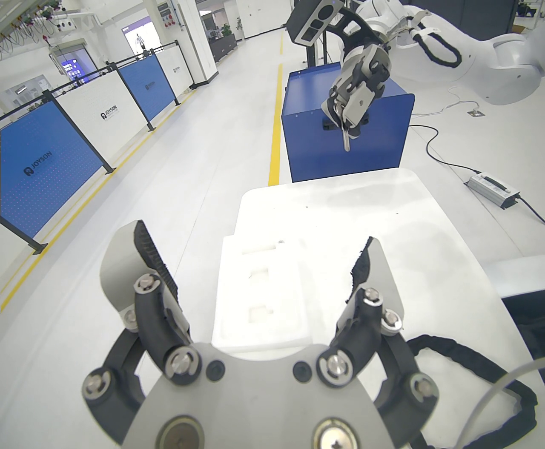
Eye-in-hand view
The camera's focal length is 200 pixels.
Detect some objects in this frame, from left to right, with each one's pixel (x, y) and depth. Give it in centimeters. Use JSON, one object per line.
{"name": "wall display screen", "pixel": [73, 68], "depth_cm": 457.9}
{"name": "white partition panel", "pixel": [103, 108], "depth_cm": 290.3}
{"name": "wall display screen", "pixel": [141, 35], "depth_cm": 495.2}
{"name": "blue partition panel", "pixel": [145, 78], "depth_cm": 374.5}
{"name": "white partition panel", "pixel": [171, 60], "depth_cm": 450.0}
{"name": "white foam tray", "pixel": [260, 305], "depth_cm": 44.8}
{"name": "blue metal box", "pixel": [314, 152], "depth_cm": 74.6}

